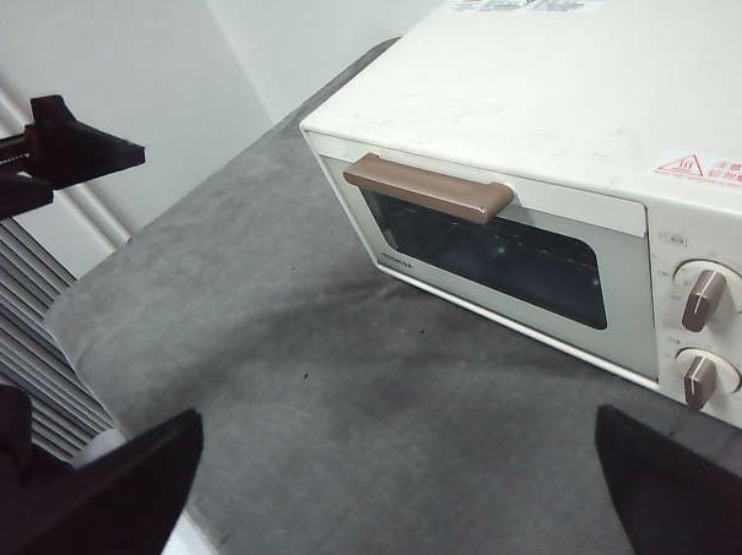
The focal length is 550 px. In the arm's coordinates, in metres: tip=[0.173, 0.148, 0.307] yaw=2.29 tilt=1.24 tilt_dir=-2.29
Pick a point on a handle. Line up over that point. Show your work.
Handle: pixel (477, 202)
Going straight down, the gripper lands: below the picture
Gap right in the picture ≈ 0.017 m
Gap up in the picture ≈ 0.209 m
Picture right, in the arm's axes = (cos(yaw), sin(yaw)) = (cos(2.29), sin(2.29)) = (-0.659, 0.752)
Picture up, in the arm's axes = (-sin(yaw), cos(yaw)) = (-0.752, -0.659)
Move = gap right × picture right + gap up × picture up = 0.017 × (-0.659, 0.752) + 0.209 × (-0.752, -0.659) = (-0.168, -0.125) m
Target = tip + move = (0.173, 0.148) + (-0.168, -0.125) = (0.005, 0.023) m
Length of the move = √((-0.168)² + (-0.125)²) = 0.209 m
Already lined up (within 0.02 m)? 0.209 ≥ 0.02, so no
